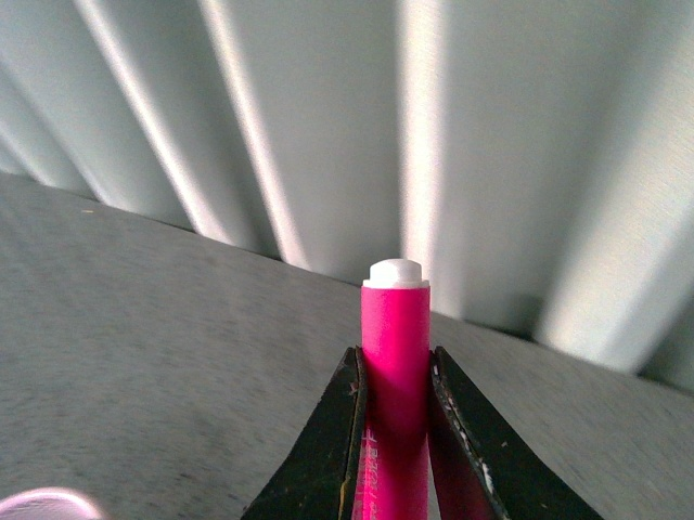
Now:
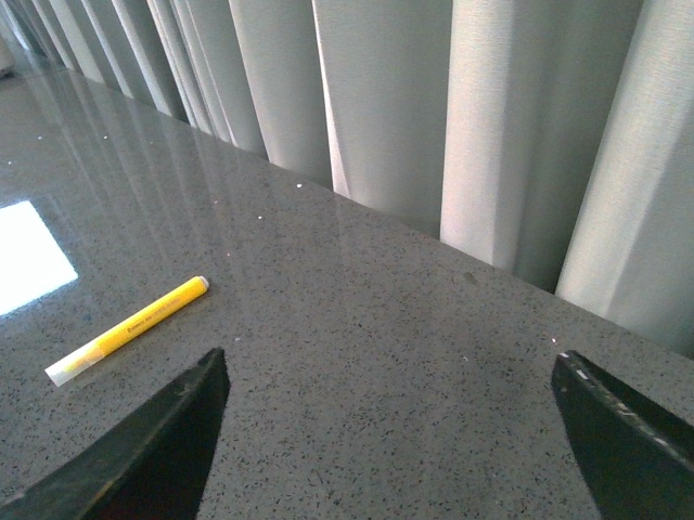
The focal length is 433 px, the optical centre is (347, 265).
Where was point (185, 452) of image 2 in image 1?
on the gripper
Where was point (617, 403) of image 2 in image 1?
on the gripper
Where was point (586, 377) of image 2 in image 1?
on the gripper
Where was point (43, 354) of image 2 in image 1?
out of view
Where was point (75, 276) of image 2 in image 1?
out of view
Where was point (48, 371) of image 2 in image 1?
out of view
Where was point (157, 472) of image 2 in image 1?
on the gripper
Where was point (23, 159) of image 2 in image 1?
out of view
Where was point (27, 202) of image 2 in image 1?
out of view
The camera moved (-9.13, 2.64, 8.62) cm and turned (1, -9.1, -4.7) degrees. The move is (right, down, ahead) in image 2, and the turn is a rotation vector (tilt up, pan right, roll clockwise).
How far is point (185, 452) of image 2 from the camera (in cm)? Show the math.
Match in image 1: it moves with the camera, so can't triangulate
Depth by eye ≈ 7.9 cm
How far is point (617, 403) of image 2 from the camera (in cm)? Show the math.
Match in image 1: it moves with the camera, so can't triangulate
Depth by eye ≈ 7.8 cm
